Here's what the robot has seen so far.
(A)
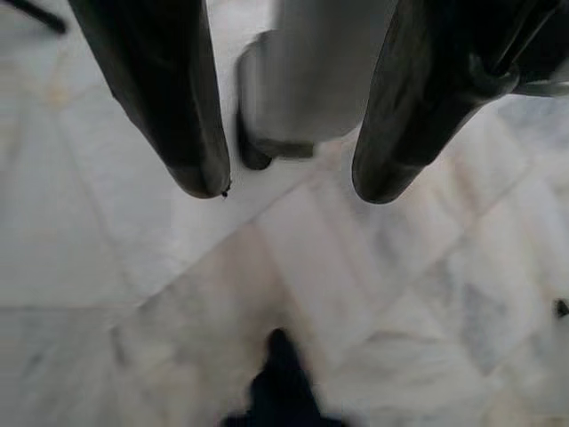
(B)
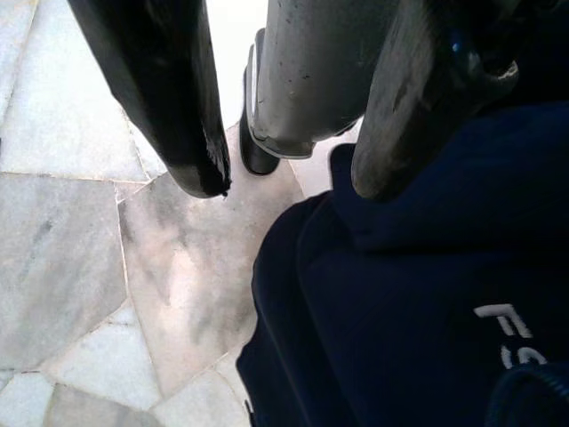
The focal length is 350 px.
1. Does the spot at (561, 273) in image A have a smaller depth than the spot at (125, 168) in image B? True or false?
False.
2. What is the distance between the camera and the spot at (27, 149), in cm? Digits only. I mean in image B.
56.1
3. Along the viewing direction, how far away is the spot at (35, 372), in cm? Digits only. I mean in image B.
58.0
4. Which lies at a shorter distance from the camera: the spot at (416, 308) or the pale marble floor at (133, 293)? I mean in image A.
pale marble floor at (133, 293)
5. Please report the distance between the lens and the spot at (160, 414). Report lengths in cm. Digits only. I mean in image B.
60.7
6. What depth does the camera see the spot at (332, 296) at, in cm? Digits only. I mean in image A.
62.4
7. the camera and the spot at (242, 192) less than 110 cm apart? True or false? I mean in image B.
True.
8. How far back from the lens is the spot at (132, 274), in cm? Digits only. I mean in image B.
59.1
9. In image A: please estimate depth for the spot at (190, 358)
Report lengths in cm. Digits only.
58.2
